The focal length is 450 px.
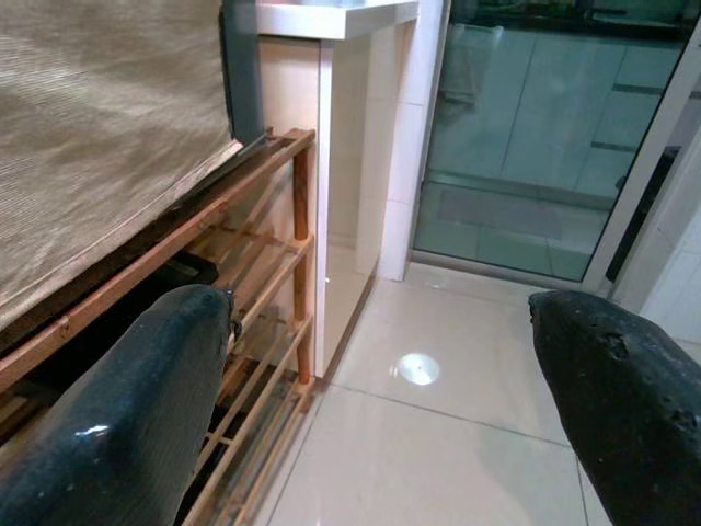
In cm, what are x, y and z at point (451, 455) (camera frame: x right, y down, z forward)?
(20.5, 40.7, 90.6)

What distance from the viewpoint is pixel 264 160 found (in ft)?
1.877

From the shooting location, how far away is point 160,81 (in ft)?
1.184

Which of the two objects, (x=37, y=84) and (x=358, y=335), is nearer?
(x=37, y=84)

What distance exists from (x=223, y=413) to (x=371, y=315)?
580mm

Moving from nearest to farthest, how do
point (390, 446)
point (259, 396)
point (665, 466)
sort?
1. point (665, 466)
2. point (259, 396)
3. point (390, 446)

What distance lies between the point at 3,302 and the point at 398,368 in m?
0.908

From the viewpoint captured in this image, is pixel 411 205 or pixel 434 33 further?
pixel 411 205

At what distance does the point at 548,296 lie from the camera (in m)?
0.094

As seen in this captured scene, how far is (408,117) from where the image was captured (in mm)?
1136

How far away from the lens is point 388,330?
118.5 cm

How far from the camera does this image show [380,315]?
48.57 inches

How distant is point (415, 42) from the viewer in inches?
41.41

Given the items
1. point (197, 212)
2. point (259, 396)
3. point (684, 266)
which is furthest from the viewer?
point (684, 266)

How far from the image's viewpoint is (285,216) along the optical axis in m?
0.744

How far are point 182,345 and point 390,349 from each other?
1.087 metres

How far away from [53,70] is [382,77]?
73.1 cm

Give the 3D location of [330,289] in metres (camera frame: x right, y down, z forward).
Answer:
(-0.043, 0.064, 0.871)

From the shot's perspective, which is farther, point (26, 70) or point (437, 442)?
point (437, 442)

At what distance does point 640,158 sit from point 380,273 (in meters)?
0.764

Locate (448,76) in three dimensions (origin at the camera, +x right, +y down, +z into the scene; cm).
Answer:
(27.0, -50.5, 123.4)

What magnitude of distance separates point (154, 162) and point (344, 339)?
0.841 meters

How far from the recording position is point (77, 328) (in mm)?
312
